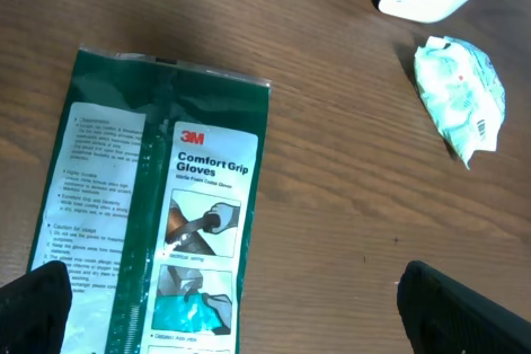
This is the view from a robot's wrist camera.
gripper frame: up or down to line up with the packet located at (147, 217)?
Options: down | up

down

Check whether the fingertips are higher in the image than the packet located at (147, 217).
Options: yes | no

no

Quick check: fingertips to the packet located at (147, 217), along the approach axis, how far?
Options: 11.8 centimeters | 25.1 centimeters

11.8 centimeters

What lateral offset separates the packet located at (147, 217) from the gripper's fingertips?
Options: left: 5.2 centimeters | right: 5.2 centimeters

left: 5.2 centimeters

